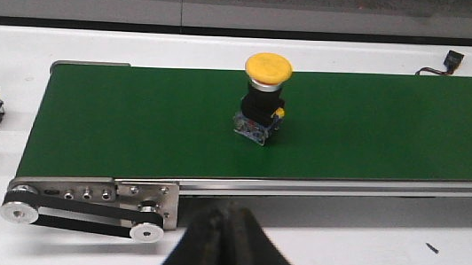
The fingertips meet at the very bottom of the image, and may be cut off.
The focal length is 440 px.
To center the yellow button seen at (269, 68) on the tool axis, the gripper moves 4.3cm right and 0.1cm up.
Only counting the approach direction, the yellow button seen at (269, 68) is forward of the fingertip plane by 25.6cm.
